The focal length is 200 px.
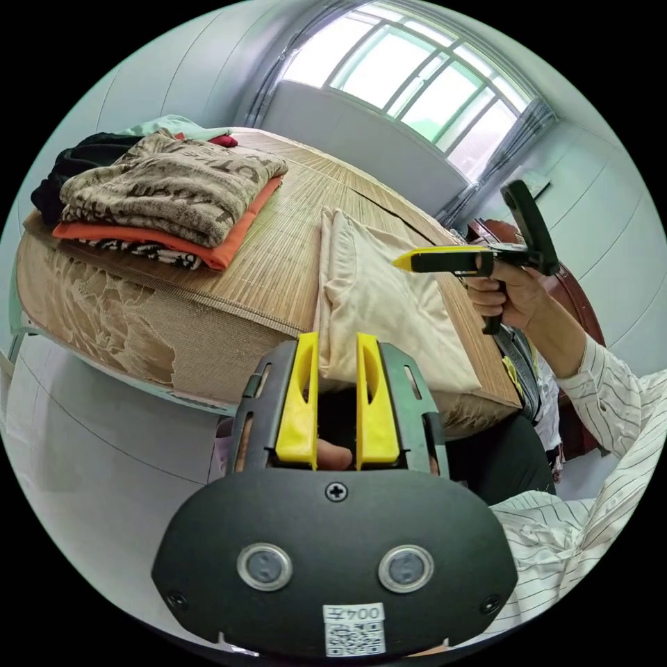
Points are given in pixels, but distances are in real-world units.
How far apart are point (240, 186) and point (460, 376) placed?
0.459 metres

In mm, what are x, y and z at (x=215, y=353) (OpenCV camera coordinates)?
(-144, 17, 211)

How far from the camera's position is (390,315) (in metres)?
0.290

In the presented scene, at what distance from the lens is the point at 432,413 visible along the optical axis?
0.074m

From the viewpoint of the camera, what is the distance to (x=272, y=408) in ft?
0.245

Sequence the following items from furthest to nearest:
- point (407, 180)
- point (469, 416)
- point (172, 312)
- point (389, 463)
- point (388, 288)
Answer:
point (407, 180), point (469, 416), point (388, 288), point (172, 312), point (389, 463)

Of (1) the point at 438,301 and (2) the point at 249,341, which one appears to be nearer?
(2) the point at 249,341

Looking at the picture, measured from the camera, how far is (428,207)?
209.2 cm

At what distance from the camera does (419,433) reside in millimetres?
66

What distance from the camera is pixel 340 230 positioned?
0.346 meters

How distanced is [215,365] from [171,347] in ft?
0.201

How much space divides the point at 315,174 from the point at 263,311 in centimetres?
79.9

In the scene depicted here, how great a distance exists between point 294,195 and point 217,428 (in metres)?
0.798

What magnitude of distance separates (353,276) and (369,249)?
142mm

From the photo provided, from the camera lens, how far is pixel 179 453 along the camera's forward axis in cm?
49.2

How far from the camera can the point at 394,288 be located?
34.4 cm

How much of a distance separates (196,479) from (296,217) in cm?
86.2

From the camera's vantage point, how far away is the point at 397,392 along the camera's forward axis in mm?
83

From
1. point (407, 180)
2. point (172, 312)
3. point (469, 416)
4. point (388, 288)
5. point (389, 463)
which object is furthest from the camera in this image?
point (407, 180)

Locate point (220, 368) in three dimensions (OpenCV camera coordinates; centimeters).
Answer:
(-14.6, 3.7, 22.4)

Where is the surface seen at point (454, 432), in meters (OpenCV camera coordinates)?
(0.327, 0.256, 0.447)

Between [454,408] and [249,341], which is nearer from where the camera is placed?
[249,341]

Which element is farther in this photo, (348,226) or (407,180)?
(407,180)
